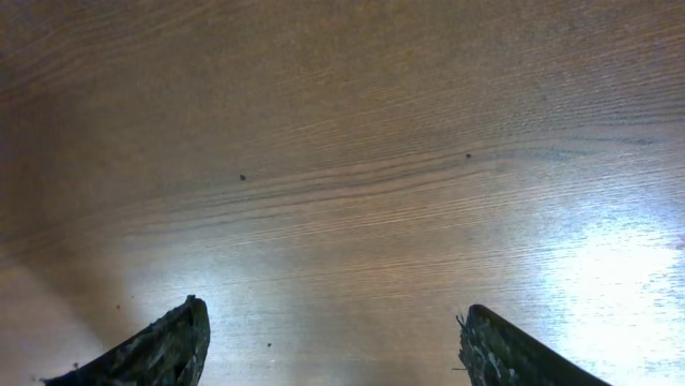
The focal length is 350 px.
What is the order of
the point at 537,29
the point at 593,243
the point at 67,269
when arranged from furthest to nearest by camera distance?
the point at 67,269
the point at 593,243
the point at 537,29

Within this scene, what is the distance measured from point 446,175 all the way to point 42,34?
38.4 centimetres

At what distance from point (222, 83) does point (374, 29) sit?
0.438 ft

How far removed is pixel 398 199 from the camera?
29.2 centimetres

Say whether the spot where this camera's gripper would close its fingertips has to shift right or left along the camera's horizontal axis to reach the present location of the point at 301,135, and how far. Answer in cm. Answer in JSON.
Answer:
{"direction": "left", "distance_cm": 3.2}

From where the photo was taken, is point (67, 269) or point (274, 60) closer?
point (274, 60)

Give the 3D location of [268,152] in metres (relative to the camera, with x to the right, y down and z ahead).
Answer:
(-0.063, -0.034, 0.305)

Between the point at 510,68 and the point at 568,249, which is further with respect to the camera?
the point at 568,249

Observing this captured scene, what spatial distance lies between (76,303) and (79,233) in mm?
112

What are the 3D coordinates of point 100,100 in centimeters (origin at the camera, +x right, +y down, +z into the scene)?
(-22.7, -8.7, 32.6)

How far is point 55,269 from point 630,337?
0.61 meters

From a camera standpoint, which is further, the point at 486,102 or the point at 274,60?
the point at 274,60

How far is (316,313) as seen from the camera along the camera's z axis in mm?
355

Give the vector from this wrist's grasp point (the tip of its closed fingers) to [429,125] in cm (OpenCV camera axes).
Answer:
(6.9, -8.5, 17.1)

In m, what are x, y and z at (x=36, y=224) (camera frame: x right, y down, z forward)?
(-0.357, 0.038, 0.406)

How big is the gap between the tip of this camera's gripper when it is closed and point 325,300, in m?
0.26

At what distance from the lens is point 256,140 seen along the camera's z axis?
0.30m

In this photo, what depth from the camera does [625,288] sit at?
274 mm

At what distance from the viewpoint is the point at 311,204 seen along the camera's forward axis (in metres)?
0.31

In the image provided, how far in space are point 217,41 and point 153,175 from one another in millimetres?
149

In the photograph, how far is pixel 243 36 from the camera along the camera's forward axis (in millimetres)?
275

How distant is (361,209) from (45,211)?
368 mm

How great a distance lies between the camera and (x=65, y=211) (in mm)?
387

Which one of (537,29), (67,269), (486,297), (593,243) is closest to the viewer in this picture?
(537,29)

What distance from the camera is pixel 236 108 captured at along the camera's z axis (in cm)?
29.8

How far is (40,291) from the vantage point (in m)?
0.45

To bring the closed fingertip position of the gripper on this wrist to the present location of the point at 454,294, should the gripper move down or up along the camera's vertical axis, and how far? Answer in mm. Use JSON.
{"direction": "down", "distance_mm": 57}
